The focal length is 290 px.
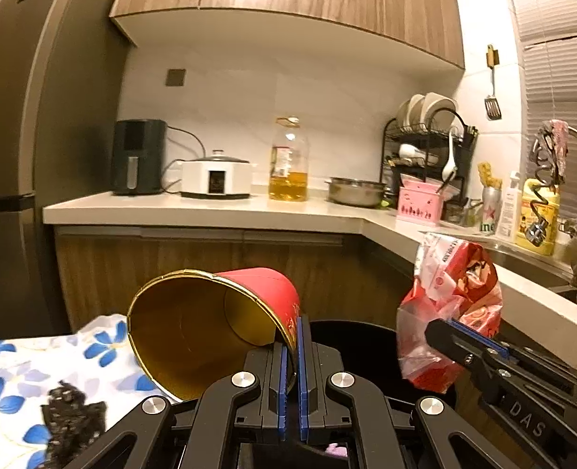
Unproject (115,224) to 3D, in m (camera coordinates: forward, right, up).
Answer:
(0.697, -0.483, 0.035)

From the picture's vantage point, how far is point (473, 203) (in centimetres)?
97.8

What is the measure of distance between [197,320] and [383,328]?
0.900 ft

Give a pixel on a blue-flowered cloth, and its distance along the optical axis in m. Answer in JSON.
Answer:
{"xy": [63, 374], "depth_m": 0.268}

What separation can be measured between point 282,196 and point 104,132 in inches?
33.01

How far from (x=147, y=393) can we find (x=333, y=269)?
0.655 m

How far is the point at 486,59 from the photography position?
844 millimetres

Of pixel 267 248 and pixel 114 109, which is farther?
pixel 114 109

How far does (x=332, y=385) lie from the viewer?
76mm

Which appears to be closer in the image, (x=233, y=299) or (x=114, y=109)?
(x=233, y=299)

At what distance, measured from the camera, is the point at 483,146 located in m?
0.945

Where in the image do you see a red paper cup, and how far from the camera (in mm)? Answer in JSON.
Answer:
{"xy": [211, 325], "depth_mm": 162}

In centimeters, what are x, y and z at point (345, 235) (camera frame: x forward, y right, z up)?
(83.7, 16.8, -0.2)

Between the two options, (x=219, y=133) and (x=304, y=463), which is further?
(x=219, y=133)

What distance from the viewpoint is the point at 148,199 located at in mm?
885

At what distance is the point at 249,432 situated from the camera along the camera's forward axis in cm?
6.5

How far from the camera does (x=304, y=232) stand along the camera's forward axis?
2.672 feet

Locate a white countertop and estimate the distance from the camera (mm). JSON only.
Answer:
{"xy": [211, 210], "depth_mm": 741}

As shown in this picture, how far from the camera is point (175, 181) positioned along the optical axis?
115.9 centimetres

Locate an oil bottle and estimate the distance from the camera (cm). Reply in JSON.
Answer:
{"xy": [289, 161], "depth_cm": 108.9}

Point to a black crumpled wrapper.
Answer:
(62, 419)

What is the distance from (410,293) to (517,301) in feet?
0.841

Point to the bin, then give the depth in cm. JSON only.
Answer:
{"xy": [361, 345], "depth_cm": 36.1}
